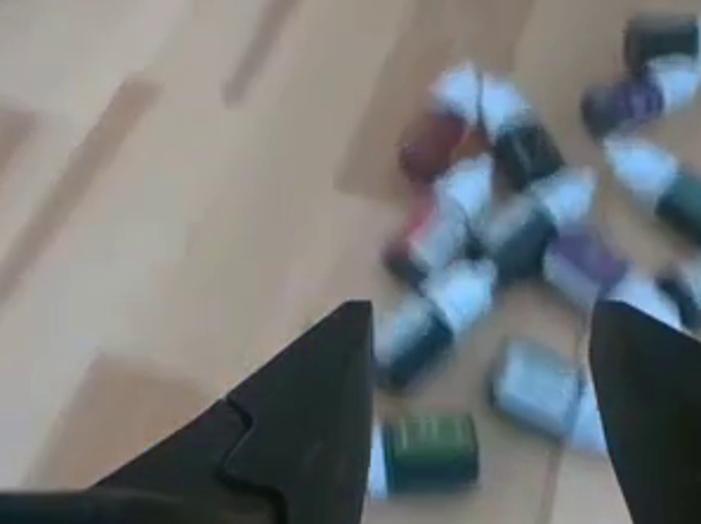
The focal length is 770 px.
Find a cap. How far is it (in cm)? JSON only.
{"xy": [647, 168], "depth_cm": 24.5}
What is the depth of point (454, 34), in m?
0.30
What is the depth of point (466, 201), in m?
0.23
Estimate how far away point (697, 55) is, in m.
0.28
